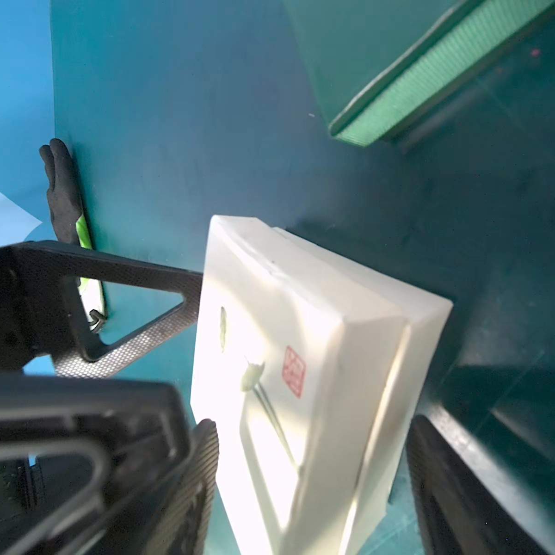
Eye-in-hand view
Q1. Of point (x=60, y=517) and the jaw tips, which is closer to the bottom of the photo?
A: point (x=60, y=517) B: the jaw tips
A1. A

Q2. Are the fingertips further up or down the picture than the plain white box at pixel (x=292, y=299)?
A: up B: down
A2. B

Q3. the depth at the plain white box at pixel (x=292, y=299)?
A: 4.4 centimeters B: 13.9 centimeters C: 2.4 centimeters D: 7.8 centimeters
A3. D

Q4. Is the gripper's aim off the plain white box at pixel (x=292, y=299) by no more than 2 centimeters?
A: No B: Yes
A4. A

